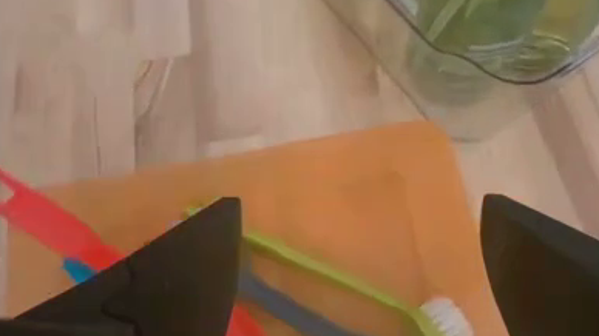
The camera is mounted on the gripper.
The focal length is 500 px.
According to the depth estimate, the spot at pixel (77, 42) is 0.404 meters from the camera.
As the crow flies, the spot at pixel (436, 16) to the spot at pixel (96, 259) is 0.251 meters.
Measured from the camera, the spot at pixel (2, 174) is 0.280 meters away.
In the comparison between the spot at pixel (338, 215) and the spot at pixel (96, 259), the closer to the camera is the spot at pixel (96, 259).
